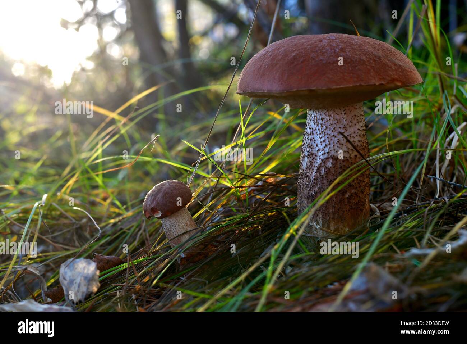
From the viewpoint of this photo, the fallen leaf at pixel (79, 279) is 30.7 cm away.
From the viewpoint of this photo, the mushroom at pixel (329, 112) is 31.6 cm away.
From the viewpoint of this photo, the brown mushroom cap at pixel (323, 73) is 26.8 cm away.
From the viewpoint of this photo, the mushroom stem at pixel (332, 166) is 32.3 cm away.
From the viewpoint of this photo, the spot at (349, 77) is 26.6 cm away.
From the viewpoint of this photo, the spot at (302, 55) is 28.0 cm away.
